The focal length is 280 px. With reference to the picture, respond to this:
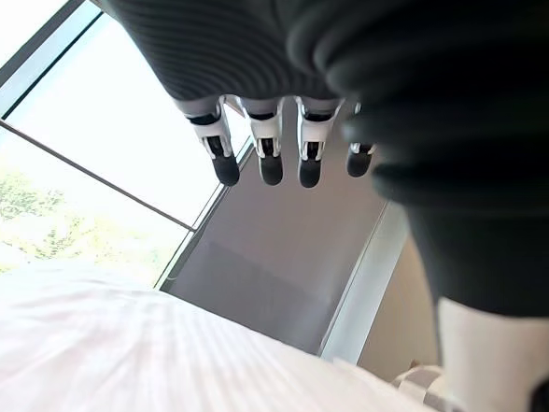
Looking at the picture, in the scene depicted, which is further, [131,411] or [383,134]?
[131,411]

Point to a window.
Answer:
[88,128]

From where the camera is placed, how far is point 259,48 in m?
0.07

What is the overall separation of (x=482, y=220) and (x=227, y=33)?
7.5 cm

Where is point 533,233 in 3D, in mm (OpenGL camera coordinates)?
(56, -6, -60)

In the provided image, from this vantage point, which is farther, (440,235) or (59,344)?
(59,344)

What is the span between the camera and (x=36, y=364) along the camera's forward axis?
134mm

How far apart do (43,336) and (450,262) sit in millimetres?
209

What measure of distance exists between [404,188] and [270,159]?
123 mm

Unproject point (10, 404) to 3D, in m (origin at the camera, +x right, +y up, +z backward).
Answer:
(-0.103, -0.077, -0.110)

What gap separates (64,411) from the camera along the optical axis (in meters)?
0.11

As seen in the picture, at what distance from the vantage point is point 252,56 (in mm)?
77

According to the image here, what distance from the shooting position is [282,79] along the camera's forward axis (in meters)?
0.08

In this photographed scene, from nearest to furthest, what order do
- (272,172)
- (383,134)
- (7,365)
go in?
1. (383,134)
2. (7,365)
3. (272,172)

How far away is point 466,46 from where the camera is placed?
0.162ft

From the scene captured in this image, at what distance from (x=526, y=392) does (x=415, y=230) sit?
52mm

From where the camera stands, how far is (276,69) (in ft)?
0.26

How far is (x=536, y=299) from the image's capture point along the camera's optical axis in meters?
0.07
